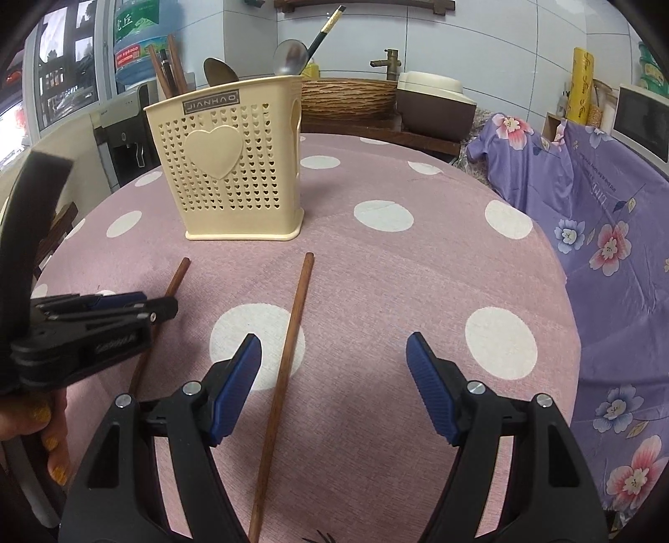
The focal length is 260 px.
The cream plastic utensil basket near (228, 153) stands 14.9cm high.
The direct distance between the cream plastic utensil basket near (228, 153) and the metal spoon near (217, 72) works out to 8.5cm.
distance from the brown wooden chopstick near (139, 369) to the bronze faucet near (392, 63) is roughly 115.9cm
